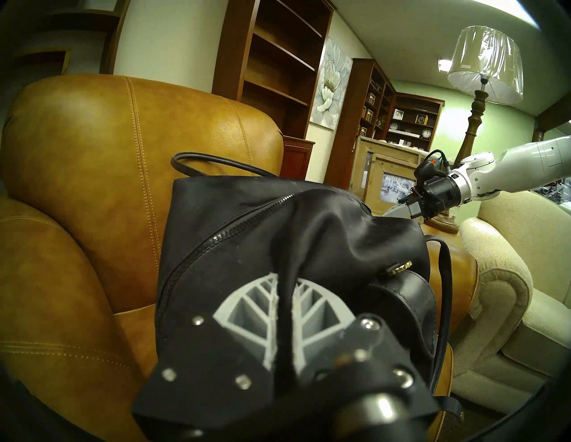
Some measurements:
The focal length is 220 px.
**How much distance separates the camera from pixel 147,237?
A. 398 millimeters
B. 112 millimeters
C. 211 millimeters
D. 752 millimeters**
A.

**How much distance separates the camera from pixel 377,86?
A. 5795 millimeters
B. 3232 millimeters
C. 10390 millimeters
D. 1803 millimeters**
B.

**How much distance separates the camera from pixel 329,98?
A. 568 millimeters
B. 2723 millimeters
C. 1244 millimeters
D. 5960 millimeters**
B.

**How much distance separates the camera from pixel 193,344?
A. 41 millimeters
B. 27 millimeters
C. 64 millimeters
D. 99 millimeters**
C.

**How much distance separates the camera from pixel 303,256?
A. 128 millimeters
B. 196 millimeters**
A.

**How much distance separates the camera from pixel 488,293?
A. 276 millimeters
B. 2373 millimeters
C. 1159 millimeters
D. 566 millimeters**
D.

